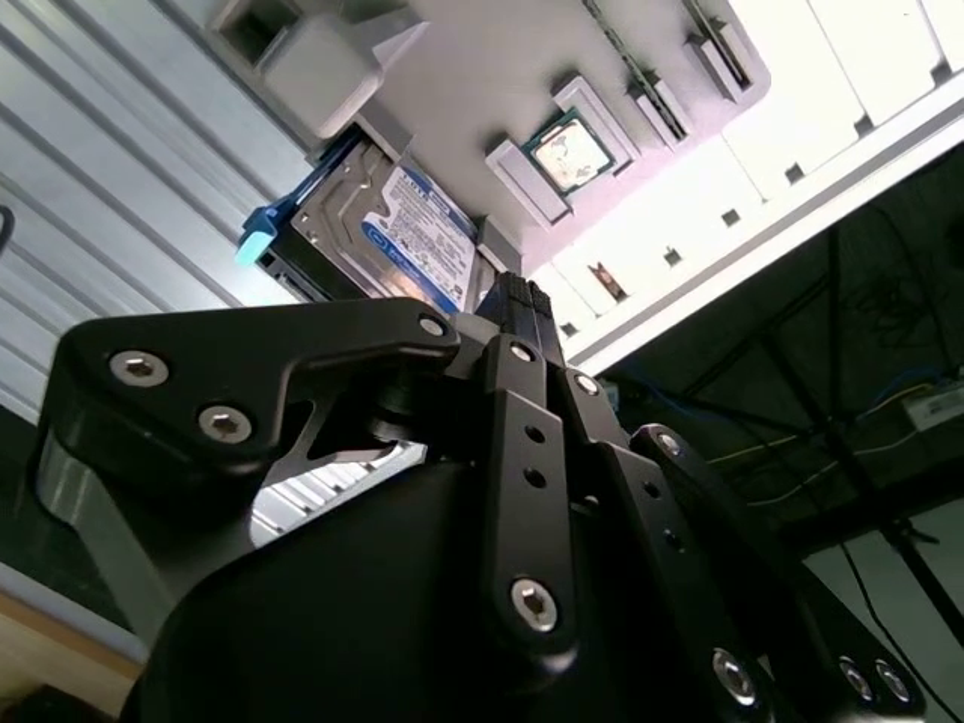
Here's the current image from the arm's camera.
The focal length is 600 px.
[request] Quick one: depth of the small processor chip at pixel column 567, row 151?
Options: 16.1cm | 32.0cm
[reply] 32.0cm
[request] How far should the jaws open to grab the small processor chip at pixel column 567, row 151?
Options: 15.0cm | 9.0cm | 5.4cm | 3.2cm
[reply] 3.2cm
